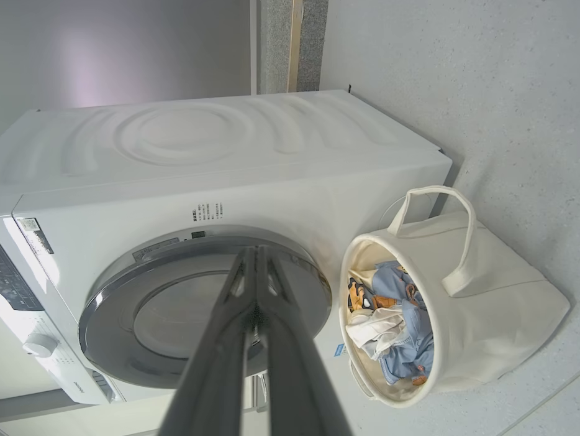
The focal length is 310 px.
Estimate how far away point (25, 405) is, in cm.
169.9
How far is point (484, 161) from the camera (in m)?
0.50
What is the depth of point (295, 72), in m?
1.01
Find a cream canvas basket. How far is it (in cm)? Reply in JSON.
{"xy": [489, 306], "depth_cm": 37.4}
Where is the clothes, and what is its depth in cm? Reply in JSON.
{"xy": [395, 324], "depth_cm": 43.9}
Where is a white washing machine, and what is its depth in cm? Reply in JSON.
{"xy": [210, 168], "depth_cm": 48.0}
